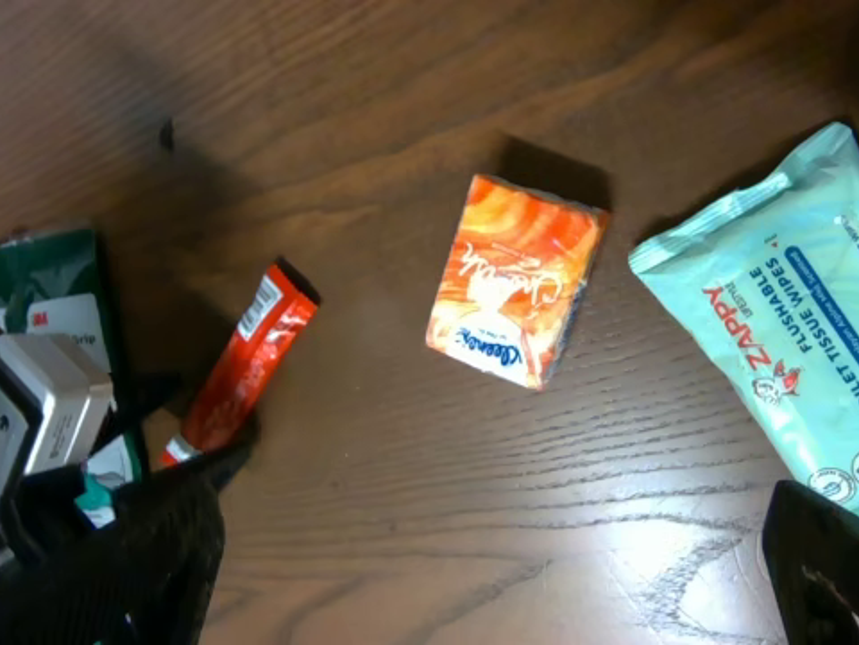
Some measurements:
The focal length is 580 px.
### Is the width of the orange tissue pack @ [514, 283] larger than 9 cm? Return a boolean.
False

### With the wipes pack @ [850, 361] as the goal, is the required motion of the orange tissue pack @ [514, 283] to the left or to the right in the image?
Right

